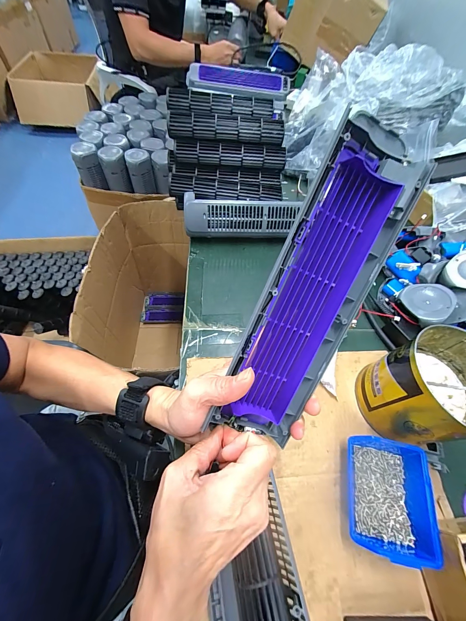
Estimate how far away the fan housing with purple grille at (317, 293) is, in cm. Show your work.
Endpoints: (391, 135), (255, 431)
Real size ≈ 27.1 cm
Apparent size = √((391 - 255)² + (431 - 135)²) = 326 px
Focal length ≈ 260 px
Depth = focal length · real size / apparent size = 260 · 27.1 / 326 = 21.6 cm
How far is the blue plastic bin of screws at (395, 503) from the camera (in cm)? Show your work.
Endpoints: (395, 441), (395, 564)
Real size ≈ 14.2 cm
Apparent size = 564 - 441 = 123 px
Depth = focal length · real size / apparent size = 260 · 14.2 / 123 = 30.0 cm
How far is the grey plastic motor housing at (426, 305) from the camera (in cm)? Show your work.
Endpoints: (397, 301), (456, 301)
Real size ≈ 9.9 cm
Apparent size = 456 - 397 = 59 px
Depth = focal length · real size / apparent size = 260 · 9.9 / 59 = 43.6 cm
